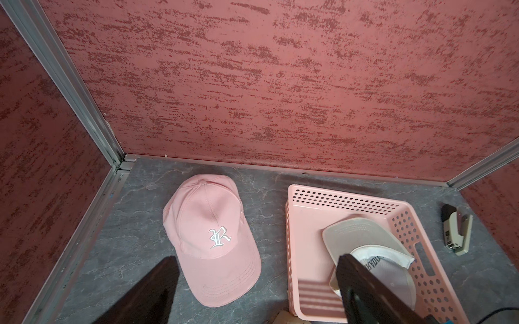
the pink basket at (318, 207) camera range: 52.2 cm
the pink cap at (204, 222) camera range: 35.9 cm
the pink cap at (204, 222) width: 16.5 cm
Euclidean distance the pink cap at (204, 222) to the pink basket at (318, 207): 32.2 cm
